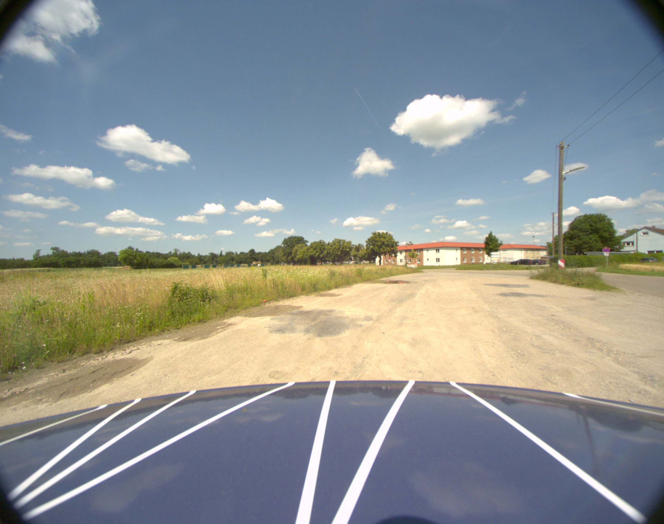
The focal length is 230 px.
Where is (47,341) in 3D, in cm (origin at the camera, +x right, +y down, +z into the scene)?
(-525, 141, 428)

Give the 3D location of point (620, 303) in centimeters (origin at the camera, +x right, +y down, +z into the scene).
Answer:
(985, 133, 801)

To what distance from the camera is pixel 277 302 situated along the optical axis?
9922 mm

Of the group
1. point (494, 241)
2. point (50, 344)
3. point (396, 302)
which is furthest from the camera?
point (494, 241)

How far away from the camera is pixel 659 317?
6.16 m

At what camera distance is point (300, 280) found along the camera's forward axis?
13.8m

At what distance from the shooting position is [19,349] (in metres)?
4.00

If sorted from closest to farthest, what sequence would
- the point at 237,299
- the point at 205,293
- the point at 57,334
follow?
the point at 57,334
the point at 205,293
the point at 237,299

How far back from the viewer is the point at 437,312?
7574mm

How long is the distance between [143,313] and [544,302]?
13140 millimetres

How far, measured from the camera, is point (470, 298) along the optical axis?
985 centimetres

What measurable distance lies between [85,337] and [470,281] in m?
20.1

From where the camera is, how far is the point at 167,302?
6.27m

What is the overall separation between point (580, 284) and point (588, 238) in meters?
89.6

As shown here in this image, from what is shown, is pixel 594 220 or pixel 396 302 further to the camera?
pixel 594 220

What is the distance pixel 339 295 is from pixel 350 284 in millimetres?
4684

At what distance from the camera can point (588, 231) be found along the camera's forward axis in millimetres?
73049

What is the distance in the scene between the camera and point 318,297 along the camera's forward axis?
37.9 feet

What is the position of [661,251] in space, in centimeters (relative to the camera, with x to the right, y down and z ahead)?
(9272, -384, 6595)

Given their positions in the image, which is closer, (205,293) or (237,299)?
(205,293)

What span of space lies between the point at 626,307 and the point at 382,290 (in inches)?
362

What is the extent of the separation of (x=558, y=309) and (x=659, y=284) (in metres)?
9.72

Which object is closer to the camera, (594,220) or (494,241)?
(494,241)
